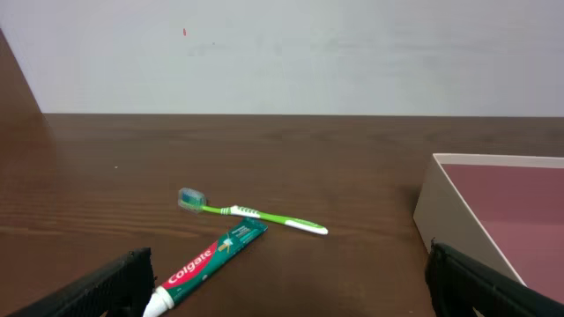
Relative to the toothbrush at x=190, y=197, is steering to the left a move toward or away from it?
Toward.
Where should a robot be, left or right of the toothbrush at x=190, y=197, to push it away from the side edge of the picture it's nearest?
Left.
